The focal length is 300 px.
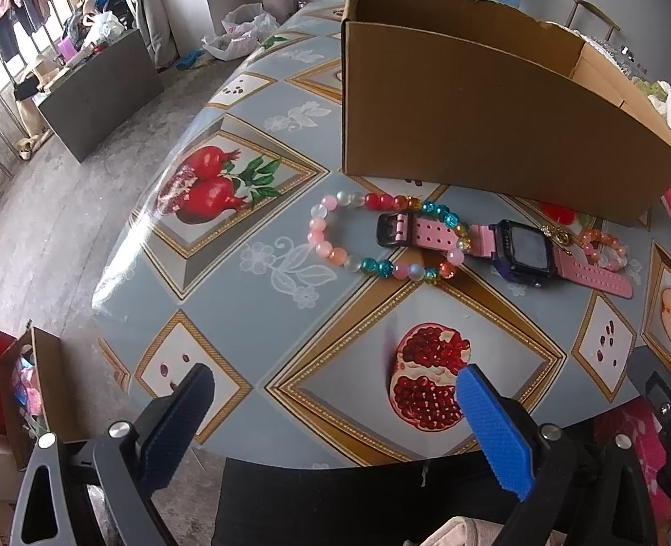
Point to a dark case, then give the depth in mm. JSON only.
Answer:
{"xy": [524, 251], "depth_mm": 162}

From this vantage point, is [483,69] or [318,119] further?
[318,119]

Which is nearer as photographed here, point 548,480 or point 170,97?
point 548,480

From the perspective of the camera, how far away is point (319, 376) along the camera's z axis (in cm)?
14.9

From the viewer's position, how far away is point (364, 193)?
19.5 cm

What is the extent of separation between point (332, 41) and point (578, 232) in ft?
1.201

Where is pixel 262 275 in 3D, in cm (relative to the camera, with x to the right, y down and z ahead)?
(-4.2, 0.1, 17.0)

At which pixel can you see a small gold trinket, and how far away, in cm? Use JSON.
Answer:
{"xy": [561, 236], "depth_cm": 18.1}

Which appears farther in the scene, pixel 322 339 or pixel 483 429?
pixel 322 339

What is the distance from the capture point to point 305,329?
157mm

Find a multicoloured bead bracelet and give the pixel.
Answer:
(332, 251)

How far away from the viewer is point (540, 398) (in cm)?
13.6

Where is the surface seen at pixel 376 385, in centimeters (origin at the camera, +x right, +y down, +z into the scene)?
(2.2, 5.8, 14.8)

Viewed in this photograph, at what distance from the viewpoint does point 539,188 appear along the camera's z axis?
18.2cm

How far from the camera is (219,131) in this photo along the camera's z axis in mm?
228

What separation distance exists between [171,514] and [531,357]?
77.1 cm

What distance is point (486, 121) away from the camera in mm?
141

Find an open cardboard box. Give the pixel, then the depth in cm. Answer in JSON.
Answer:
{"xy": [488, 119], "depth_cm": 13.9}

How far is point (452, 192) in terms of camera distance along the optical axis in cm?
19.6

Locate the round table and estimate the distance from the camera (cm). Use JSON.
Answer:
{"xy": [244, 299], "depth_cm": 16.5}

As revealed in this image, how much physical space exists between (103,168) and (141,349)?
1198mm

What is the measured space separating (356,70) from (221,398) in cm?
18.8

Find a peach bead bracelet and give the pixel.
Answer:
[607, 248]
